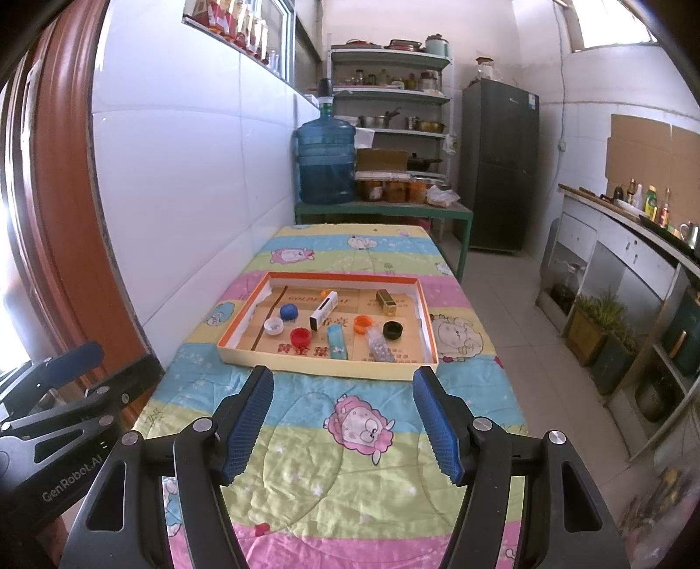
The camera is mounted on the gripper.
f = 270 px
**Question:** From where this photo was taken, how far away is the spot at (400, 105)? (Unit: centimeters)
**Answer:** 189.1 centimeters

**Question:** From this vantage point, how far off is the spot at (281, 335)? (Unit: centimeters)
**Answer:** 40.9 centimeters

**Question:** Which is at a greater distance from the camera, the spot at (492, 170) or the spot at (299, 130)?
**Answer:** the spot at (492, 170)

